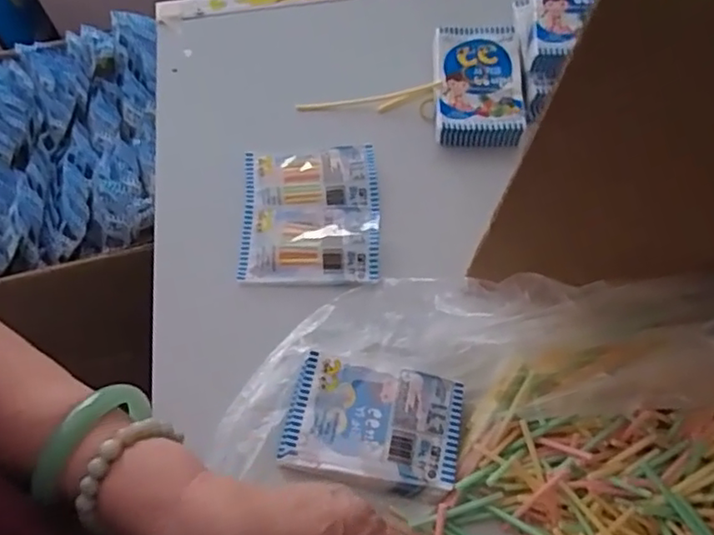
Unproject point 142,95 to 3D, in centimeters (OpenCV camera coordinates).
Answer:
(-22.0, -17.6, 63.4)

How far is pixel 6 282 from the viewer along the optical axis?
55.7 cm

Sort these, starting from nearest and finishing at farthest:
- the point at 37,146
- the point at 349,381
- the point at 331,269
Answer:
the point at 349,381
the point at 331,269
the point at 37,146

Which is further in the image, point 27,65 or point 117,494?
point 27,65

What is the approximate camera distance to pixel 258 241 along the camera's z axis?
47.1 centimetres

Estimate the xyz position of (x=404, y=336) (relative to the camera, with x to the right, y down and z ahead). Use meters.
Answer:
(0.033, 0.047, 0.427)

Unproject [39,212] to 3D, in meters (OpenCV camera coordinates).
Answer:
(-0.306, -0.054, 0.597)

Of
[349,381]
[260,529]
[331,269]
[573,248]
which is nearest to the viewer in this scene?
[260,529]

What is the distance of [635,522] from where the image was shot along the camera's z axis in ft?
1.17

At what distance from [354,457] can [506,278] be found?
0.14 meters

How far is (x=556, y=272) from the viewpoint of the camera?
0.35m

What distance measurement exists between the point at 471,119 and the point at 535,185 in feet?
0.65

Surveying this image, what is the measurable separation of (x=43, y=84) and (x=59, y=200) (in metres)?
0.15

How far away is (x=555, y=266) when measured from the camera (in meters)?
0.35

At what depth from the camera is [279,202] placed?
1.595ft

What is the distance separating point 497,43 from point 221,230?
288 millimetres

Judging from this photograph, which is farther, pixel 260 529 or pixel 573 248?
pixel 573 248

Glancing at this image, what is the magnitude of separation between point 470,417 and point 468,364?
0.04 metres

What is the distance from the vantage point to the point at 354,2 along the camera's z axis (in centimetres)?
60.2

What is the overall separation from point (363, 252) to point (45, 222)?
1.105 feet

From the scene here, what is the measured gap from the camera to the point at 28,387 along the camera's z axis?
31.2 cm

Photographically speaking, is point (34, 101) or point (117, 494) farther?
point (34, 101)

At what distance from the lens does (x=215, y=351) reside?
0.56 meters
